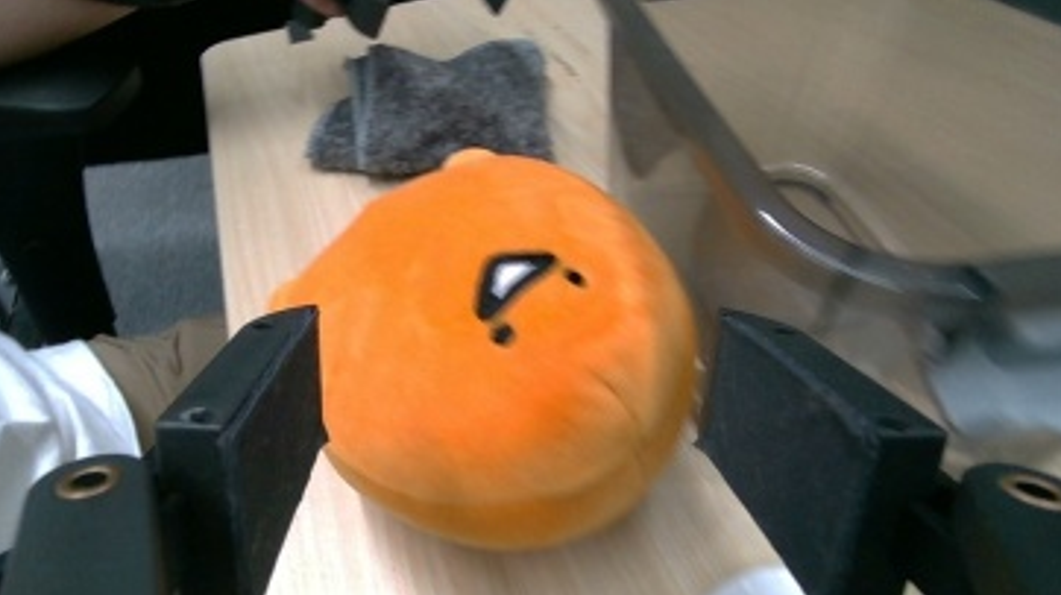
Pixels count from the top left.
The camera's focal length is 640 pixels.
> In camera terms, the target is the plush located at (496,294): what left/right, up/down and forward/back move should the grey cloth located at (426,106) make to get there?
3 cm right, 11 cm down, 20 cm back
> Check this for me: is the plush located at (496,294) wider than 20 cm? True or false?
false
